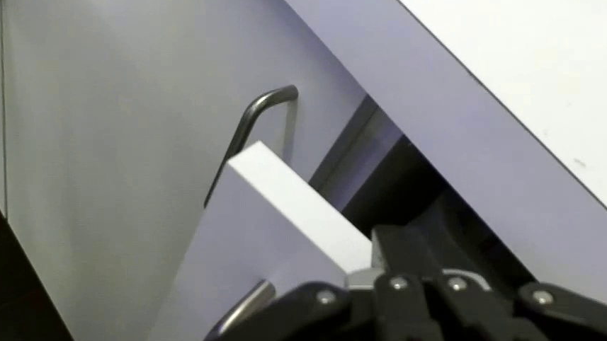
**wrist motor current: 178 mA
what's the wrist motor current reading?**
The wrist motor current is 178 mA.

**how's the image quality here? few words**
A bit soft, dim toward the bottom

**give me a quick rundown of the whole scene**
The camera is tilted, looking at pale cabinet-like furniture with metal bar handles. A front panel is pulled out under a white top, with a dark gap behind it. Black gripper parts with visible screws fill the bottom edge.

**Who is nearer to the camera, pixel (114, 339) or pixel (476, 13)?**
Pixel (476, 13)

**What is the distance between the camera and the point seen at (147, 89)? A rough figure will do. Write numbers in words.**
Forty-three centimetres

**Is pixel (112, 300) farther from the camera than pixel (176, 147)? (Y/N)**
Y

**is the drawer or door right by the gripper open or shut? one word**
Open

